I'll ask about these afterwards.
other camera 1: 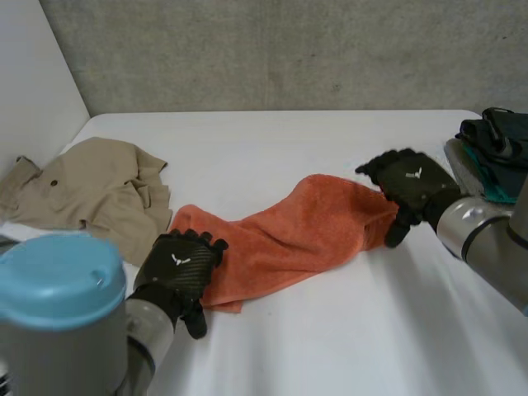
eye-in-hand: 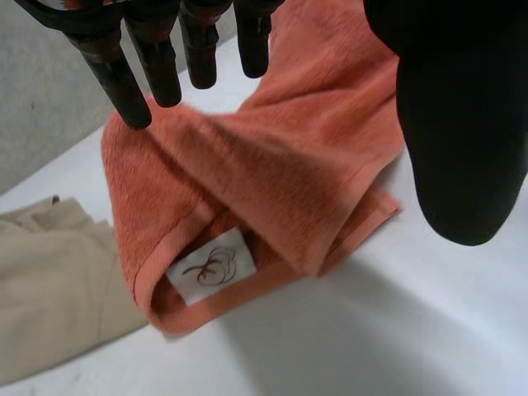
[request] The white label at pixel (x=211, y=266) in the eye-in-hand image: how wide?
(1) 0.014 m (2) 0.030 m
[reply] 2
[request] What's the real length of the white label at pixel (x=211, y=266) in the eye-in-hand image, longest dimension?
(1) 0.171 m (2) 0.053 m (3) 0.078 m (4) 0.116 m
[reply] 2
